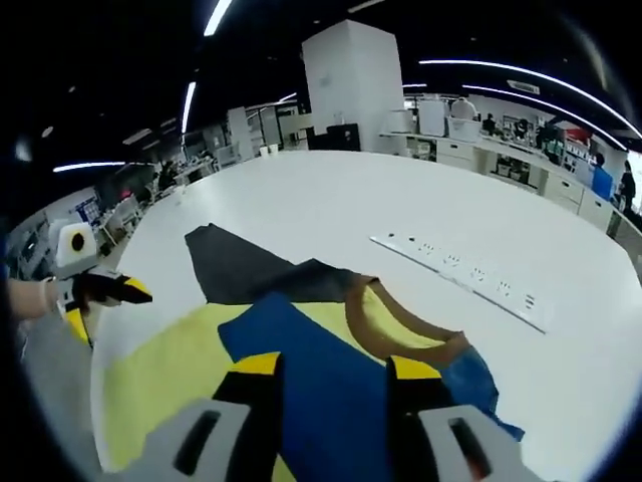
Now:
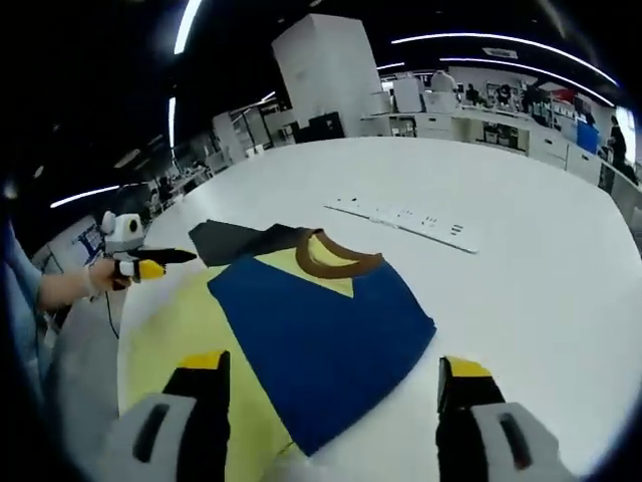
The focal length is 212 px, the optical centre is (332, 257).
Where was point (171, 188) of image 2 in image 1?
[175, 174]
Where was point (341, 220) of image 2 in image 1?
[400, 268]
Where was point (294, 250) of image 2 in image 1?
[342, 306]
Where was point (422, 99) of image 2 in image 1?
[447, 124]
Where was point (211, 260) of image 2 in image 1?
[212, 290]
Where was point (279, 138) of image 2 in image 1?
[290, 141]
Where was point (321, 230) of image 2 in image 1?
[377, 280]
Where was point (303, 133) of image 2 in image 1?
[318, 139]
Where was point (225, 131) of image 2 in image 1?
[238, 125]
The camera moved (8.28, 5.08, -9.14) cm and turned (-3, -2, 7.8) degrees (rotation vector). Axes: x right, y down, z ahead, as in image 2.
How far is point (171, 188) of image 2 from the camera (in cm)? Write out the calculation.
Match in image 1: (175, 174)
Lens distortion: too large to triangulate
Depth by eye ≈ 350.6 cm
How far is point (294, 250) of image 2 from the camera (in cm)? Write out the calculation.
Match in image 1: (342, 306)
Lens distortion: small
Corrected for the turn = (342, 306) rotated by (3, 2, -7.8) degrees = (355, 292)
Shift in x = 355 − 294 = 61 px
Pixels from centre = 355 − 332 = 23 px
Depth = (focal length × move right − pixels from centre × move ahead) / shift = (212 × 8.28 − 23 × (-9.14)) / 61 = (1755.36 − (-210.22)) / 61 = 1965.58 / 61 = 32.2 cm
